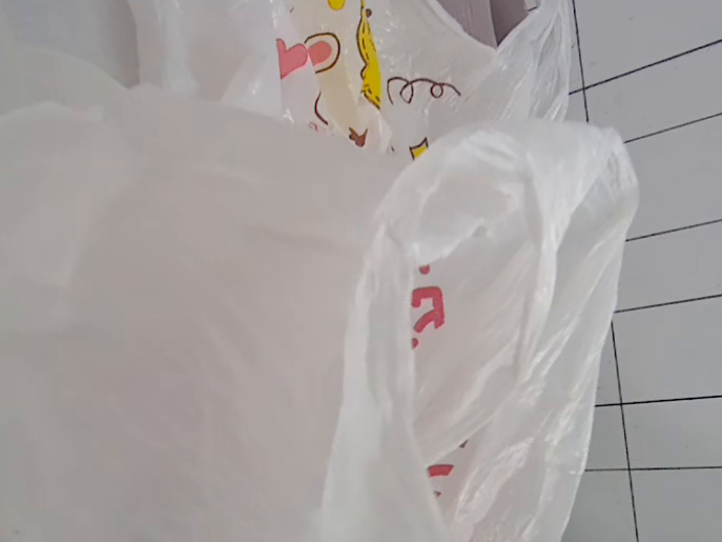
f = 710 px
Prompt: What is the distance between the camera and the surface at (644, 149)?
Response: 26.2 inches

Prompt: How far is the surface at (224, 12) from where the picture was taken?
Response: 13.6 inches

Prompt: distance from the surface at (224, 12) to the surface at (695, 309)?
Response: 18.9 inches

